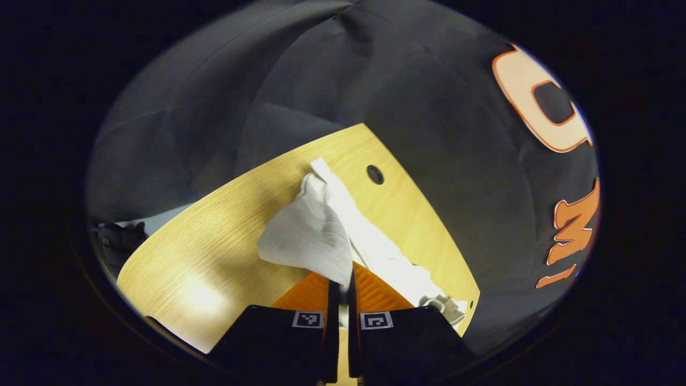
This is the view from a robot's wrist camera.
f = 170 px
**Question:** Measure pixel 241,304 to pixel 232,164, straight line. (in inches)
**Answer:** Close to 22.2 inches.

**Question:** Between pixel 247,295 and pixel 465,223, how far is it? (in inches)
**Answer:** That's roughly 23.1 inches.

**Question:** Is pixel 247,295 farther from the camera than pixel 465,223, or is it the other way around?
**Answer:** Pixel 465,223 is further.

